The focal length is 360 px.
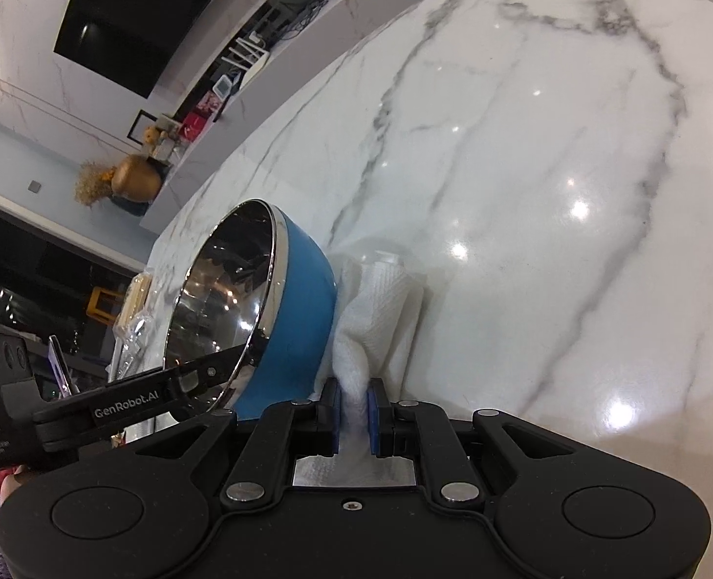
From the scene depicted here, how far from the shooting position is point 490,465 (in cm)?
7.2

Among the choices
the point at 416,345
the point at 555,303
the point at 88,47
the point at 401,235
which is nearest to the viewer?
the point at 555,303

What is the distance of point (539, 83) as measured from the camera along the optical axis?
0.171 meters

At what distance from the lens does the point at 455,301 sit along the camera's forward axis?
16.5 centimetres

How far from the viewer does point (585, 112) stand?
0.470 ft

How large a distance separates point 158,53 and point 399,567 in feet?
6.474

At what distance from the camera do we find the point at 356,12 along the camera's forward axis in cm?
103.9

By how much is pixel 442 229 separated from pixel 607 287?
0.092 metres

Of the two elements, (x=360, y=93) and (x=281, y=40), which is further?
(x=281, y=40)

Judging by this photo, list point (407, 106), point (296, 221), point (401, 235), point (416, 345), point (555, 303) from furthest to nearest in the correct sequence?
point (296, 221) > point (407, 106) > point (401, 235) > point (416, 345) > point (555, 303)

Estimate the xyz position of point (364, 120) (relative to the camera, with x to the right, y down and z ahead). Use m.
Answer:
(0.007, -0.145, 0.291)

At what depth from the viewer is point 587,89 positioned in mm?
145

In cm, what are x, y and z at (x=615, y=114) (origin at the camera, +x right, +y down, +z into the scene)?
(12.6, -8.7, 13.0)

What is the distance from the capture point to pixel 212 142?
163.9 cm

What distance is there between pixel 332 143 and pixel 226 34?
5.176ft

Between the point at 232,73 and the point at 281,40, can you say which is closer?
the point at 281,40

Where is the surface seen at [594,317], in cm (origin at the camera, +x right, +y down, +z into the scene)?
(8.9, 1.0, 11.6)

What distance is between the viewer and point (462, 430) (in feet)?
0.278

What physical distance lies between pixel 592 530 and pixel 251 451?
0.066m

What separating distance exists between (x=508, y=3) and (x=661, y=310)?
276 millimetres

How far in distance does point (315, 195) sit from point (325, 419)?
23.4 cm

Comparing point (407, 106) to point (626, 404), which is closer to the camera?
point (626, 404)

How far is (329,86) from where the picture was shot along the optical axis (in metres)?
0.385
